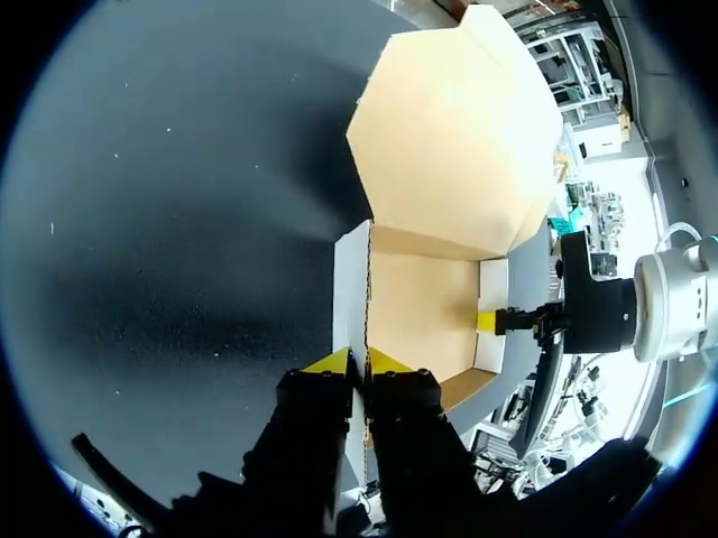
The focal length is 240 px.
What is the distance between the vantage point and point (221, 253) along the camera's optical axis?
12.1cm

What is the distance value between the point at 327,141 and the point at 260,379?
17.3 centimetres

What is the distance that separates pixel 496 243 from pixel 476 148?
114mm

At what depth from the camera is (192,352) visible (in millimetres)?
107

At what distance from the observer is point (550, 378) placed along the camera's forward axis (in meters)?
0.78

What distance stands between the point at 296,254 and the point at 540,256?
55.5 centimetres

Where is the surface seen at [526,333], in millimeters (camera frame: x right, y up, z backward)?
(343, -146, -389)

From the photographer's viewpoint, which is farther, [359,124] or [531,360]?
[531,360]

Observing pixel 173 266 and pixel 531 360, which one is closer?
pixel 173 266

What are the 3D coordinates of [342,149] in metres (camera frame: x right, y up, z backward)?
(-0.014, 0.087, -0.167)

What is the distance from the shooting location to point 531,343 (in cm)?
41.8

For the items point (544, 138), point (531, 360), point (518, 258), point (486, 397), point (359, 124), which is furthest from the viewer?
point (531, 360)

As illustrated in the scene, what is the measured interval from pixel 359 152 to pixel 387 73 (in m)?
0.04

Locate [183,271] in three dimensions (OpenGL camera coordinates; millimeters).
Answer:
(-102, -5, -108)

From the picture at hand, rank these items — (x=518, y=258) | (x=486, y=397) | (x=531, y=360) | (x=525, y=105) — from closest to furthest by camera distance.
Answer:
1. (x=525, y=105)
2. (x=486, y=397)
3. (x=518, y=258)
4. (x=531, y=360)

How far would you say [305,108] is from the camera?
150 millimetres

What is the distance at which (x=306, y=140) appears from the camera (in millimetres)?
151

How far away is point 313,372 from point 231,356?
0.07 meters

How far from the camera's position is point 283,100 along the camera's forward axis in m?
0.14

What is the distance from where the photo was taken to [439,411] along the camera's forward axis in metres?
0.07

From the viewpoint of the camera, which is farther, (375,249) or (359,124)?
(375,249)

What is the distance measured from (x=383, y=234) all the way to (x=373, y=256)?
1.24 inches

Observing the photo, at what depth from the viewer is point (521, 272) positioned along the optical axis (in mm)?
356
